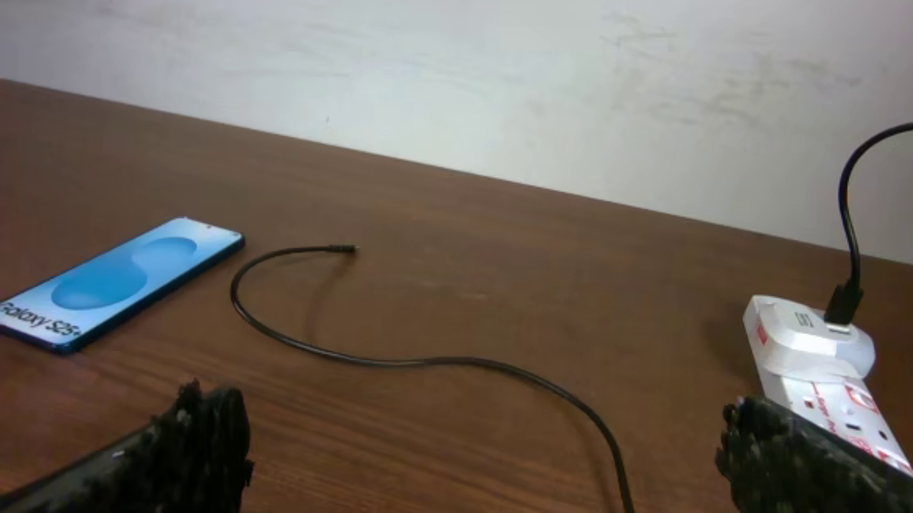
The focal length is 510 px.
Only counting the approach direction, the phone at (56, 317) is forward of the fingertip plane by 20.0 cm.
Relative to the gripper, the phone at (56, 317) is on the left.
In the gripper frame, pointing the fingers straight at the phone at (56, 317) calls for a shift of 28.7 cm to the left and 11.6 cm down.
